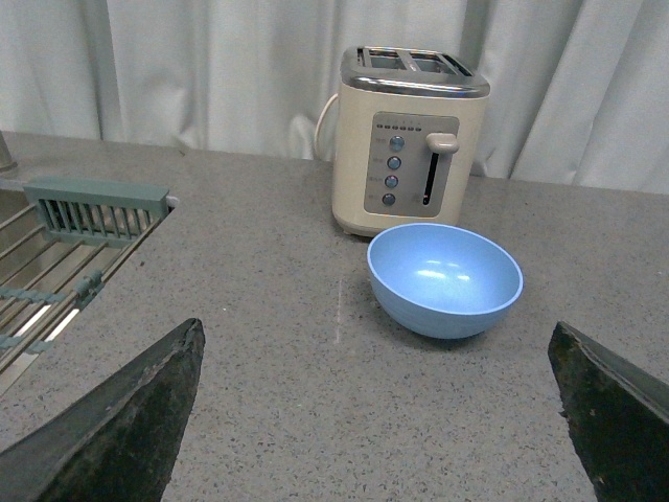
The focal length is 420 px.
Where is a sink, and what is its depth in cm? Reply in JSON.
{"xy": [25, 313], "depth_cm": 48.1}
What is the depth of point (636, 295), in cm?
44.0
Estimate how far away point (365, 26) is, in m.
0.59
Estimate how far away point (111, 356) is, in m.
0.33
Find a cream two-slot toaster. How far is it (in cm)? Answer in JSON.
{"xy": [410, 157], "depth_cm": 42.4}
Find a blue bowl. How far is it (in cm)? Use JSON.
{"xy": [445, 280], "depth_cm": 42.3}
